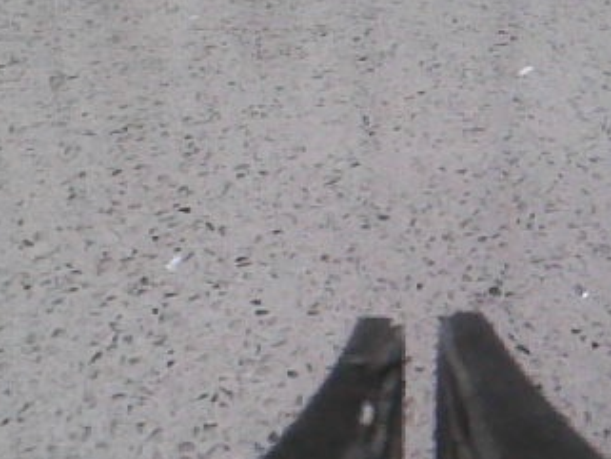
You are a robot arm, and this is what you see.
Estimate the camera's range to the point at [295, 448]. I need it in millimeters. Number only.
81
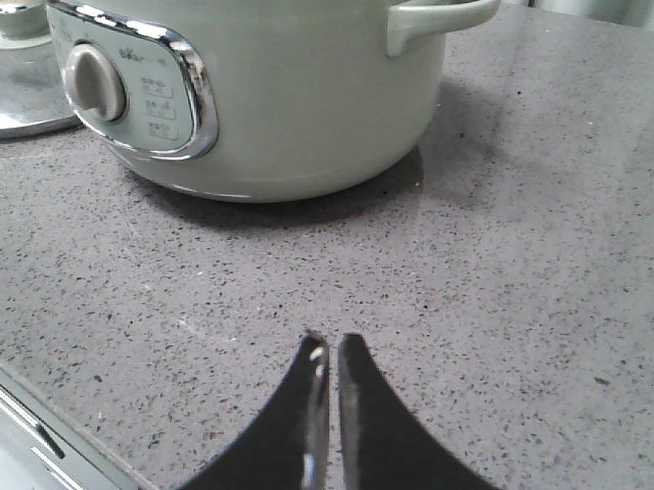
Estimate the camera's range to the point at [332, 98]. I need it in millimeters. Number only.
261
